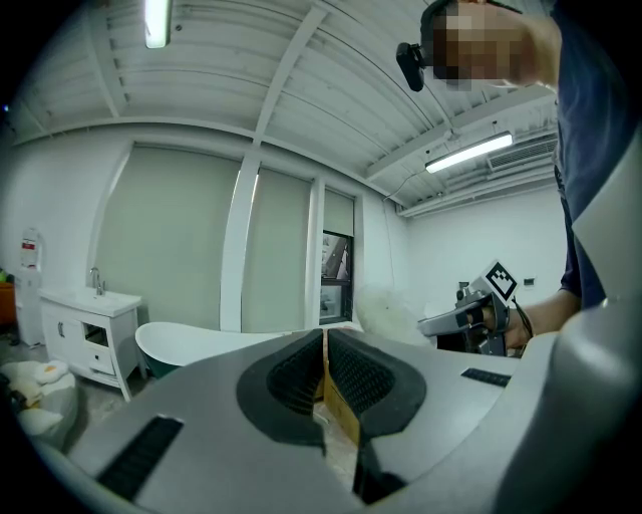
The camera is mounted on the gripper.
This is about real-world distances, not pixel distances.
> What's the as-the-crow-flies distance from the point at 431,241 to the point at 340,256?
Approximately 1.91 metres
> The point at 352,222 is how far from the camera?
Approximately 2.44 metres
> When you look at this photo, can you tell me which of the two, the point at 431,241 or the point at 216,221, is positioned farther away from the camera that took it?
The point at 431,241
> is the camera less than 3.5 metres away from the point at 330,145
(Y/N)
Y
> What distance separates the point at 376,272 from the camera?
Approximately 2.34 metres
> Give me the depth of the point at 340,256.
Approximately 2.41 metres
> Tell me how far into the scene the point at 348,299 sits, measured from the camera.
Approximately 2.36 metres
